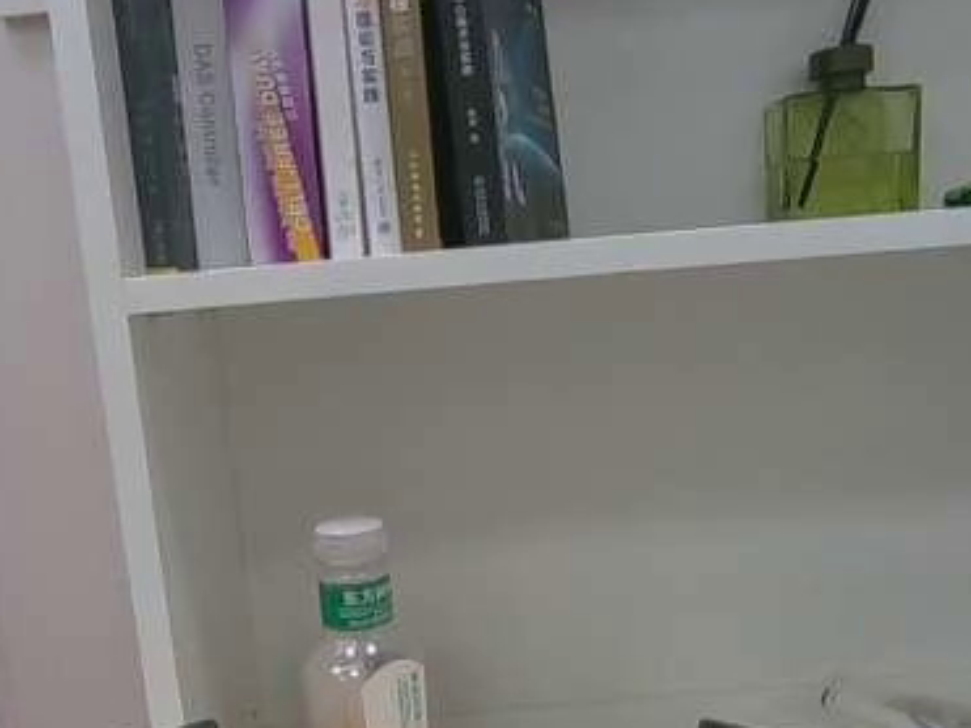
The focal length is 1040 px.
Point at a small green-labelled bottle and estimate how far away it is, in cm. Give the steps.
Position in the image: (841, 142)
Edges: (765, 132), (919, 132)
Apparent size = 919 − 765 = 154 px
True size ≈ 9.9 cm
Distance from the camera = focal length × true size ÷ apparent size = 1040 × 9.9 ÷ 154 = 66.9 cm
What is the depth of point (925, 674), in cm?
79.9
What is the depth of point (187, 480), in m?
0.612
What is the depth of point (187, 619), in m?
0.581
